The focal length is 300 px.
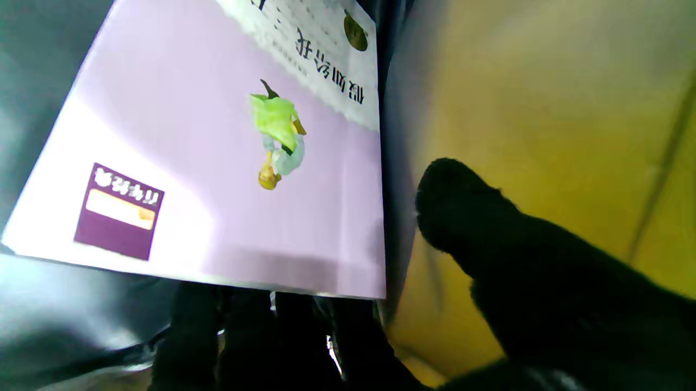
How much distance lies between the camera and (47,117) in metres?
0.105

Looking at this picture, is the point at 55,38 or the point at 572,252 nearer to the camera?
the point at 572,252

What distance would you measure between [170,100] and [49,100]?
0.053 m

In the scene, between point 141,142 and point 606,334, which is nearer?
point 606,334

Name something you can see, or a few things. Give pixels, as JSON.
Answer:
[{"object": "dark purple label", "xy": [119, 211]}, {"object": "purple book", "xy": [228, 162]}]

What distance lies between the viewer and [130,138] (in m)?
0.082

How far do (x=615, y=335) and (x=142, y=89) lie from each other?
121 mm

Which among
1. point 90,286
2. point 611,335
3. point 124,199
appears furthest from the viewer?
point 90,286

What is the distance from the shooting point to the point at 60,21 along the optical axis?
104 millimetres

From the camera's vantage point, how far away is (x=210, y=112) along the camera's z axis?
100 millimetres

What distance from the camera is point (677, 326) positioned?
4.4 centimetres

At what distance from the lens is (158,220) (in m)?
0.085

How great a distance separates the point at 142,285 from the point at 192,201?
80 mm

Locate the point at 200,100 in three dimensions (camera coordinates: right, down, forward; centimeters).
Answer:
(-4.5, -3.1, 9.8)

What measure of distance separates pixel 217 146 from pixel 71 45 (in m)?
0.070

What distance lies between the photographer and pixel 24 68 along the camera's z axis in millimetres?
98

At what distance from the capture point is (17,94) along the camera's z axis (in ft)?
0.321

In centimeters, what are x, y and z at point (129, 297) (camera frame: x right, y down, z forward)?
(-9.6, 4.8, 13.7)
